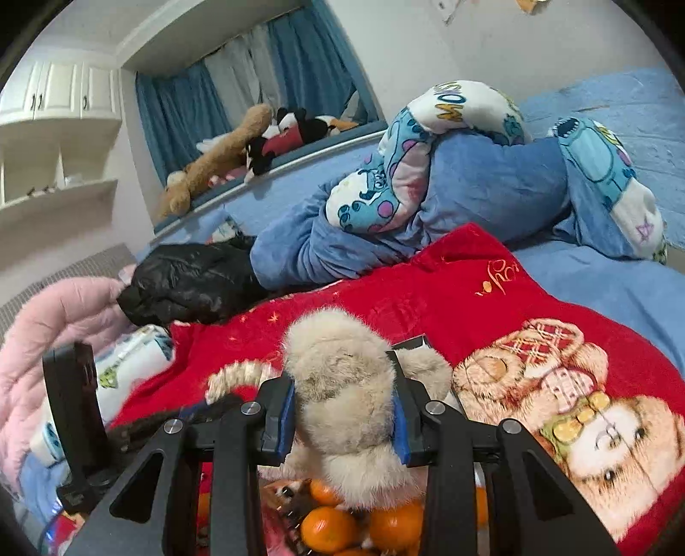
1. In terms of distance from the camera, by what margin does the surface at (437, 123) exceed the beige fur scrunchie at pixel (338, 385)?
0.371 m
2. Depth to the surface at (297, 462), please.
0.100 m
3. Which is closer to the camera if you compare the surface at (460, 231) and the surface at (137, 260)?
the surface at (460, 231)
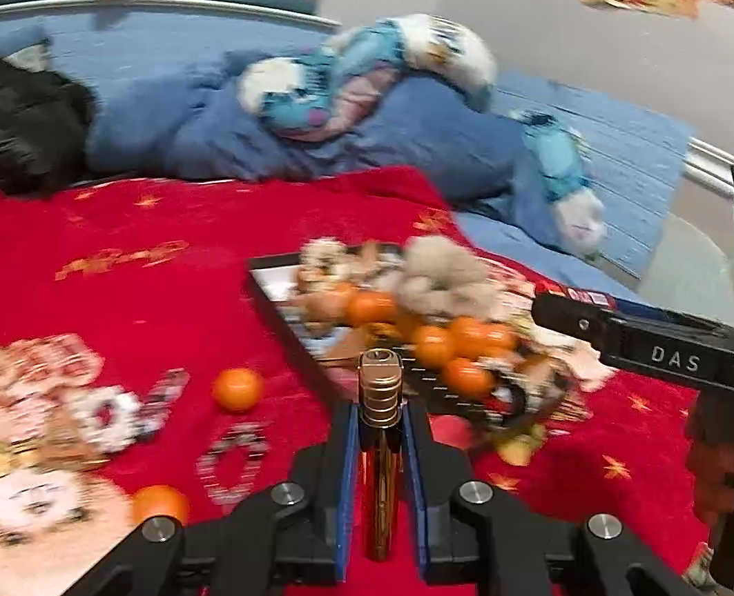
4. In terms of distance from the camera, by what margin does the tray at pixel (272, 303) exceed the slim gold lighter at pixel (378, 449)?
0.311 m
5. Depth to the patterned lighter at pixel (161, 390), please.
0.314 m
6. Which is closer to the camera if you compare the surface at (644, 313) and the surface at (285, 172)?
the surface at (644, 313)
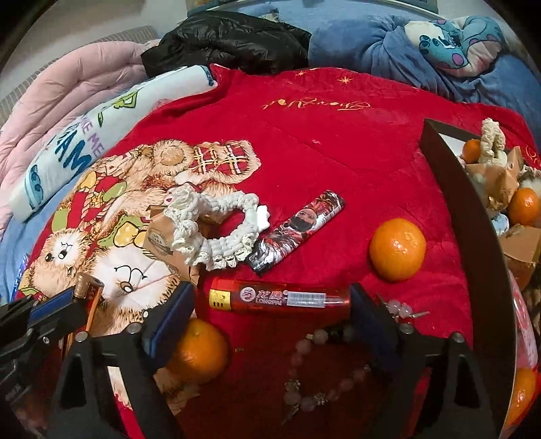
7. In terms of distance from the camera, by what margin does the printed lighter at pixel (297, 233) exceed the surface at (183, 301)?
0.039 m
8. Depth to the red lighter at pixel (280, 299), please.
0.100 m
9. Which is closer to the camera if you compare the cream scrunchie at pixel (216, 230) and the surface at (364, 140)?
the cream scrunchie at pixel (216, 230)
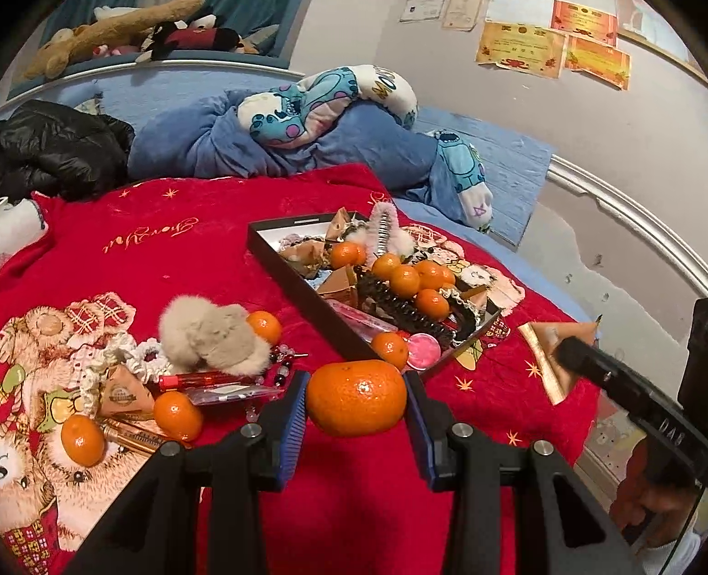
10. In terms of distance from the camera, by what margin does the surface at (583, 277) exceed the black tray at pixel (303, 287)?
0.380 m
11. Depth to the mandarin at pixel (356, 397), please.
0.097 m
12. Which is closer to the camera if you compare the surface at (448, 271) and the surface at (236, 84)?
the surface at (448, 271)
